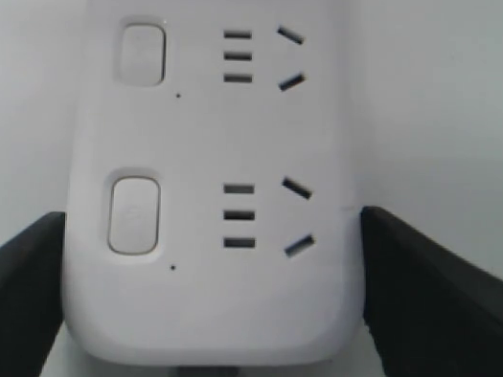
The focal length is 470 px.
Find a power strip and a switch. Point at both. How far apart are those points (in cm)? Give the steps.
Power strip: at (214, 254), depth ≈ 9.8 cm
Switch: at (135, 204), depth ≈ 10.1 cm
Difference across the image ≈ 2.0 cm
Depth difference = 10.1 − 9.8 = 0.3 cm
Distance = √(difference across the image² + depth difference²) = √(2.0² + 0.3²) = 2.0 cm
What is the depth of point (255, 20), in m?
0.11
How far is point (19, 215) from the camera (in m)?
0.13
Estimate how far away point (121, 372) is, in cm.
12.2
